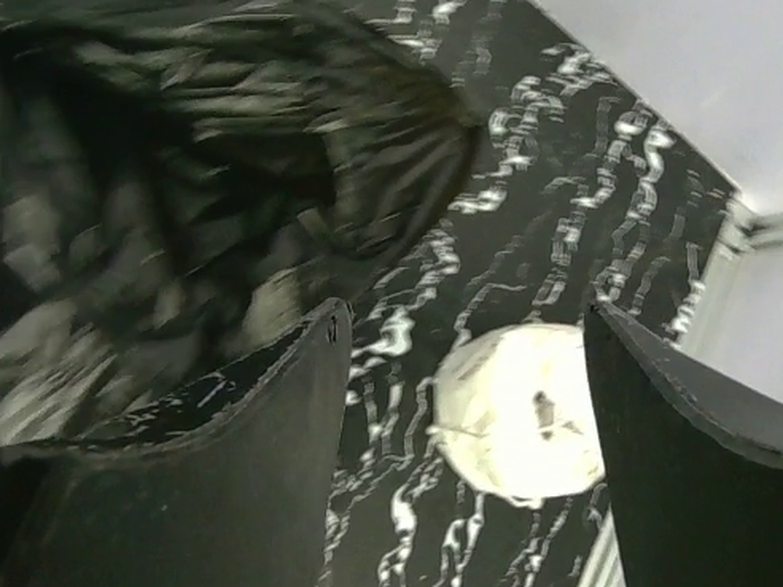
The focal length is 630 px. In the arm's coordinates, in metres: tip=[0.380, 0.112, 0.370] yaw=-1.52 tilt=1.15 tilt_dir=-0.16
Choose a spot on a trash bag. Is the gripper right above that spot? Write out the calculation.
Trash bag: at (204, 156)
Going straight down, the gripper lands at: (280, 363)
Offset right in the picture: about -0.062 m
Offset up in the picture: about 0.055 m
Picture right, in the arm's axes = (cos(yaw), sin(yaw)) = (cos(-1.52), sin(-1.52)) = (0.051, -0.999)
Picture up, in the arm's axes = (-sin(yaw), cos(yaw)) = (0.999, 0.051)
Move = offset right * picture right + offset up * picture up = -0.062 * (0.051, -0.999) + 0.055 * (0.999, 0.051) = (0.052, 0.065) m
New position = tip + move = (0.380, 0.112) + (0.052, 0.065) = (0.432, 0.177) m
Length of the move = sqrt(0.052^2 + 0.065^2) = 0.083 m
Lined up (within 0.02 m)? 0.083 >= 0.02, so no
